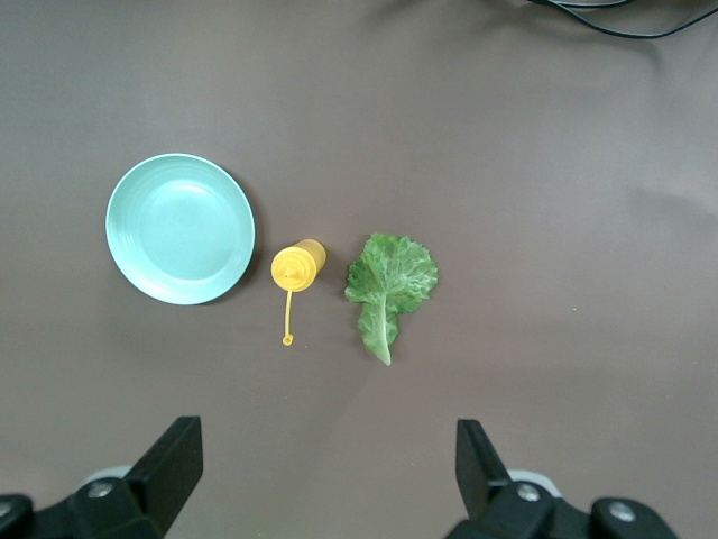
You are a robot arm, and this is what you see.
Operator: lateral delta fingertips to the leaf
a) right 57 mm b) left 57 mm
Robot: a)
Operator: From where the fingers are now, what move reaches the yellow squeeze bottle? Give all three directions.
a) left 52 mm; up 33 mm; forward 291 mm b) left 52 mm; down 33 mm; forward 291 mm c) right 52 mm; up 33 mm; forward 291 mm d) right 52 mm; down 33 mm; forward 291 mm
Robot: a)
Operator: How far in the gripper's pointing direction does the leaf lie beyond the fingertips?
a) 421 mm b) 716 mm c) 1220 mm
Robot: a)
